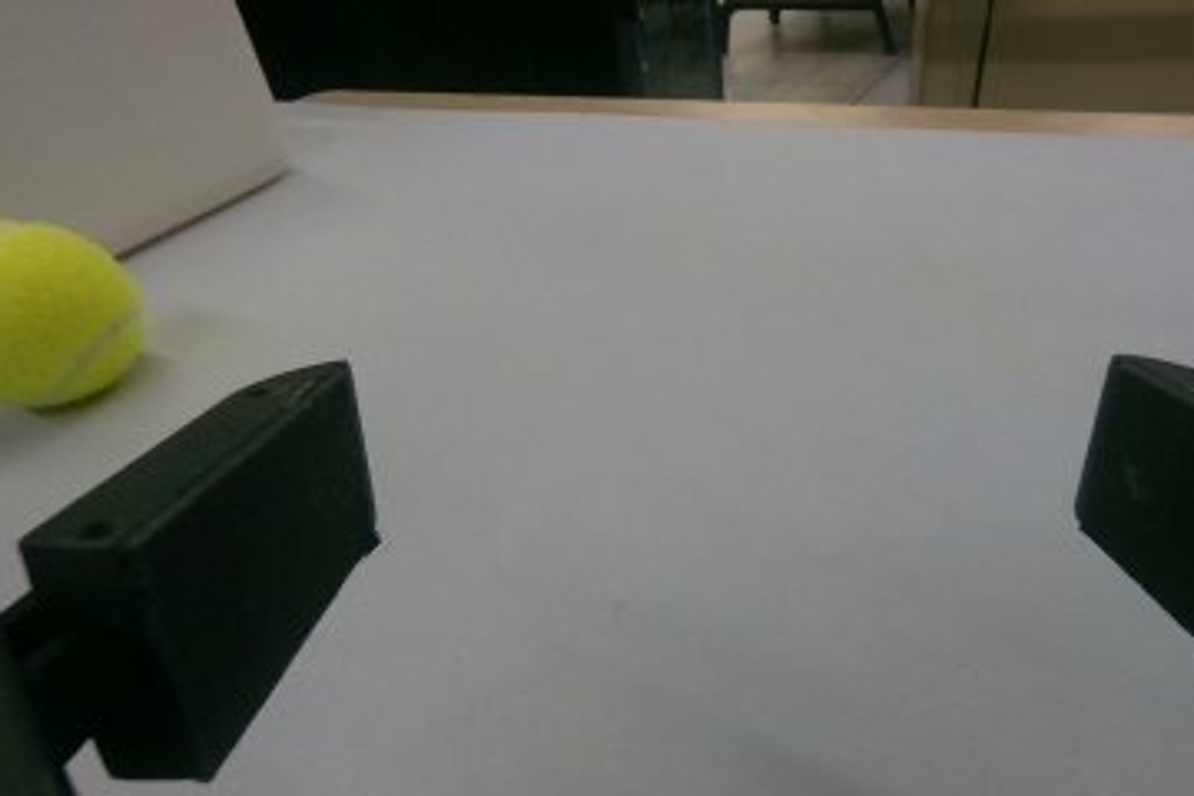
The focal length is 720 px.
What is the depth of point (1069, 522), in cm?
17.4
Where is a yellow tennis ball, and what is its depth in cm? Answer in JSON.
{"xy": [54, 300], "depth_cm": 24.3}
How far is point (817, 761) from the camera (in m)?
0.137
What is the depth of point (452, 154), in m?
0.458
